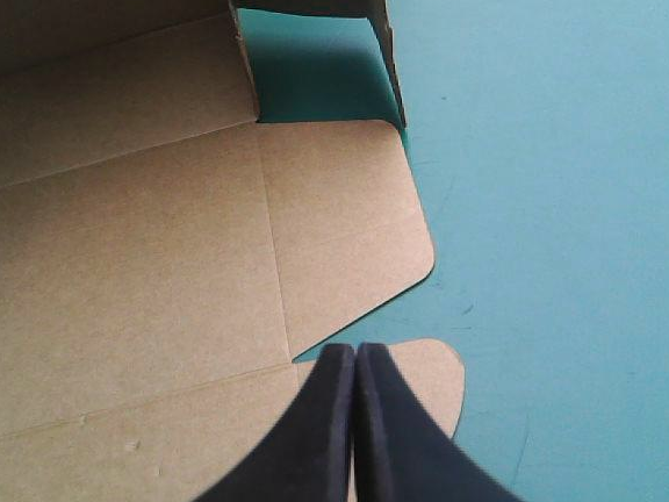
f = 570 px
| nearer to lens (the point at (267, 31) / the point at (163, 251)) | The point at (163, 251). |
| depth to the point at (526, 83) | 38.7 cm. |
| point-to-point distance the point at (163, 251)–the point at (83, 194) | 8.4 cm. |
| depth reading for the point at (545, 183) | 35.3 cm. |
| camera distance difference the point at (83, 194) vs the point at (554, 195) | 6.6 cm. |
| depth reading for the point at (427, 123) | 38.8 cm. |
